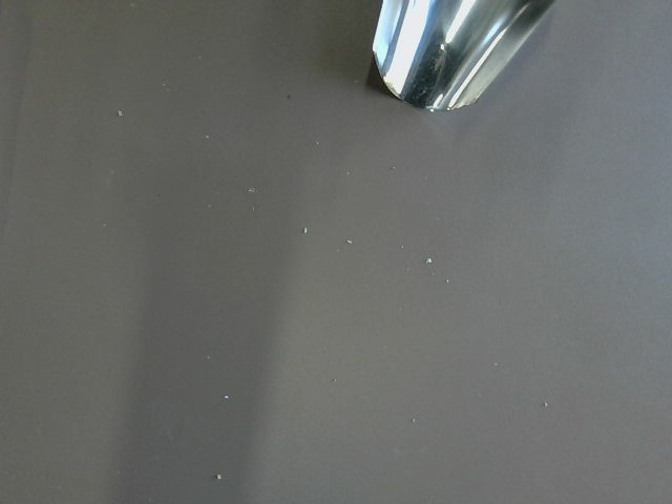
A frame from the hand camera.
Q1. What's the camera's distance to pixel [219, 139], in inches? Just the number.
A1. 12.1

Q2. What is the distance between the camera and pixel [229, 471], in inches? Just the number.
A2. 12.9

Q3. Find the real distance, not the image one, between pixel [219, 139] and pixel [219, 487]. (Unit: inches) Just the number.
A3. 9.2

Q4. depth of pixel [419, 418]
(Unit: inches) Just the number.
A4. 12.6

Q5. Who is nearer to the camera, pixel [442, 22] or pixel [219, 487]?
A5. pixel [442, 22]

